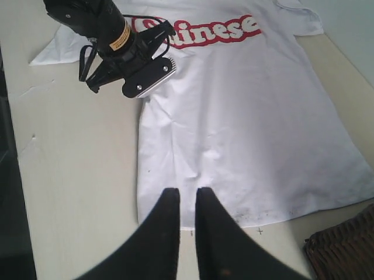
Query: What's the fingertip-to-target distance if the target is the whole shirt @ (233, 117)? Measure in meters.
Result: Approx. 0.408 m.
